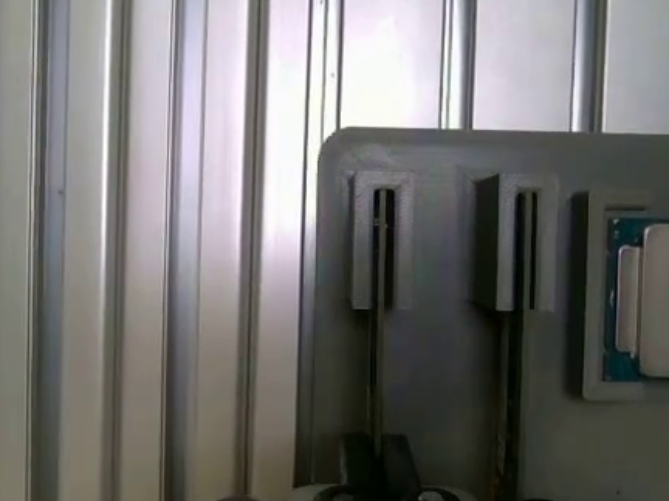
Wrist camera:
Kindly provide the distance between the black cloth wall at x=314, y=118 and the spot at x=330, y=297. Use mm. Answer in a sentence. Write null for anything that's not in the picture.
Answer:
null
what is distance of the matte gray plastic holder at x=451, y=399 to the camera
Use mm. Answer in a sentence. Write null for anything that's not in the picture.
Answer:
The camera is 176 mm from the matte gray plastic holder at x=451, y=399.
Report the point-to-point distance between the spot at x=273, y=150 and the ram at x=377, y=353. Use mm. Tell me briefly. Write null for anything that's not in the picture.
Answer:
66 mm
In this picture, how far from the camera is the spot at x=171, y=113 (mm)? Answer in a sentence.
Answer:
I'd estimate 180 mm.
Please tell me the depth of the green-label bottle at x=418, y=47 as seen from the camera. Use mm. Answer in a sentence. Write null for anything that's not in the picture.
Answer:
null
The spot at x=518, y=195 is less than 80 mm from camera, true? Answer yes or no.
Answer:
no
